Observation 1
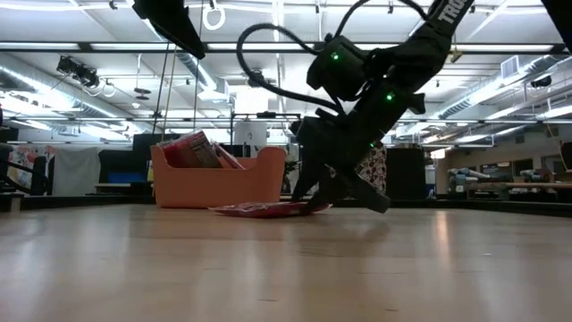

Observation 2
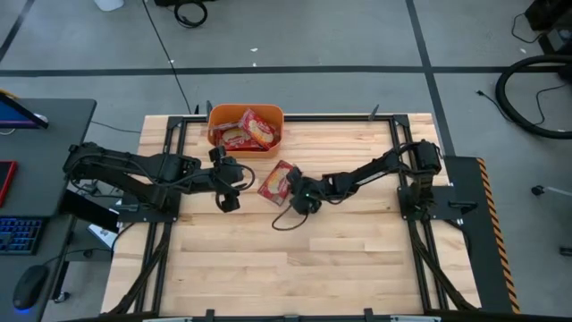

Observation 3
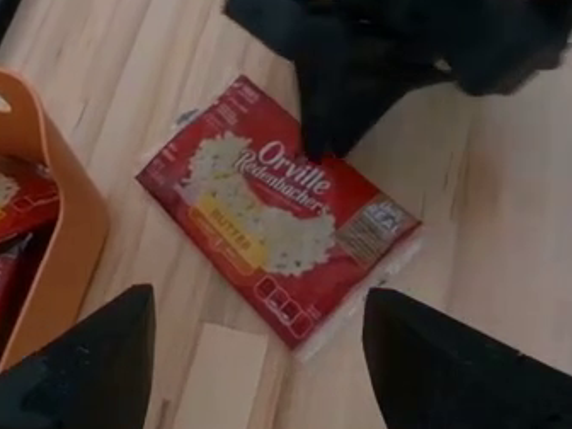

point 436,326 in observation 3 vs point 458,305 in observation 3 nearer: point 436,326 in observation 3
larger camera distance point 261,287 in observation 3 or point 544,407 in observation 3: point 261,287 in observation 3
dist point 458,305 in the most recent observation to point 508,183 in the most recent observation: 8 centimetres
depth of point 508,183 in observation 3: 34 centimetres
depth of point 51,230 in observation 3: 33 centimetres
